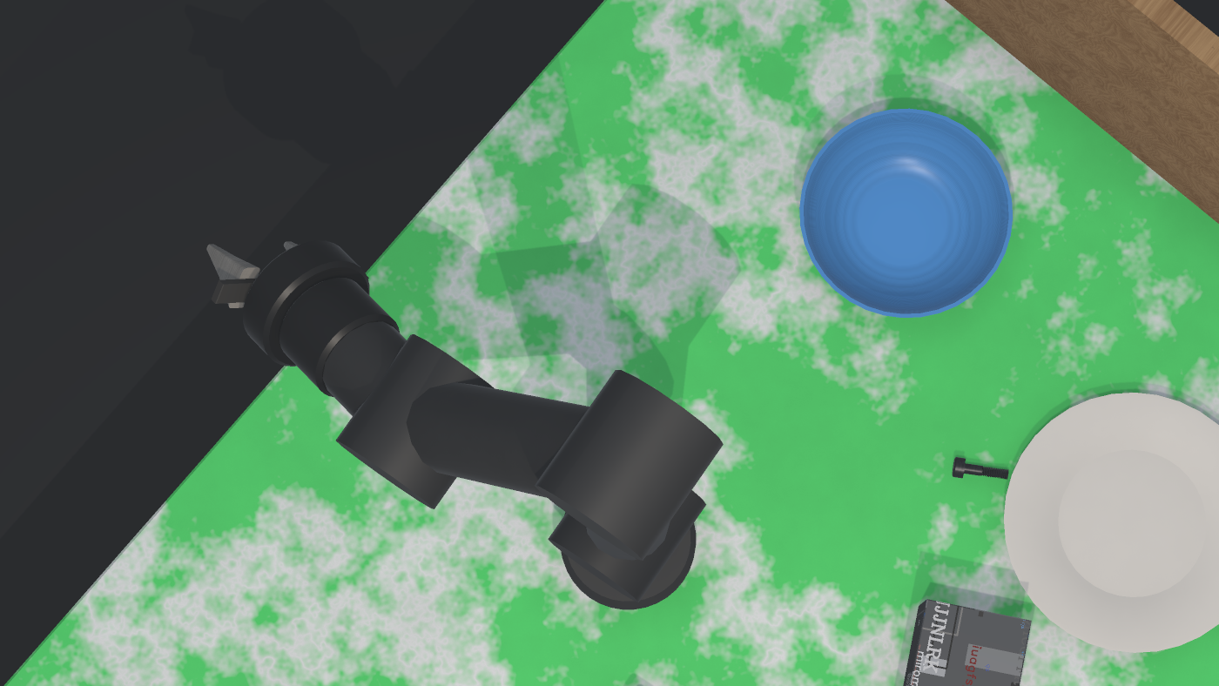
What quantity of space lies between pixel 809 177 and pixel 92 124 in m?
1.061

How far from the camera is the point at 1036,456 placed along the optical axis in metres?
2.419

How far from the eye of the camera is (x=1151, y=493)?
242.4 cm

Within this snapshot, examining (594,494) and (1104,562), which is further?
(1104,562)

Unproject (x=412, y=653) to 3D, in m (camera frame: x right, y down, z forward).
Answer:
(-0.147, 0.231, 2.415)

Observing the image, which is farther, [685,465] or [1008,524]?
[1008,524]

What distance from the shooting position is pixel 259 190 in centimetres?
323.3

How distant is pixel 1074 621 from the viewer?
2.401 meters

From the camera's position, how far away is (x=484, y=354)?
96.40 inches

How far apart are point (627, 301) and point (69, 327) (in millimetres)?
938

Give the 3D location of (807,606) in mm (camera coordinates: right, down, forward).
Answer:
(148, 196, 2418)

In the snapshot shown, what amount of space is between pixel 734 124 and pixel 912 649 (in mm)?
420

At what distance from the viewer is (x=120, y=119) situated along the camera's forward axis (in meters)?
3.245

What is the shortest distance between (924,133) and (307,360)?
1.910 feet

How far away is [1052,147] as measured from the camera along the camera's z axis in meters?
2.468

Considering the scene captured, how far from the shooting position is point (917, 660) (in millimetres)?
2338

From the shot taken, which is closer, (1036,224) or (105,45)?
(1036,224)
